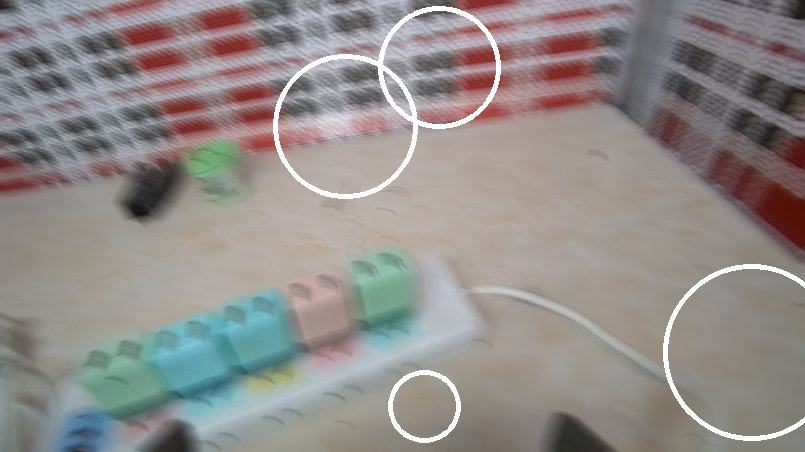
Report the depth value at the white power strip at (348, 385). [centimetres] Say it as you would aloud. twenty-four centimetres
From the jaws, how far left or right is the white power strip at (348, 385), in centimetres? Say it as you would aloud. left: one centimetre
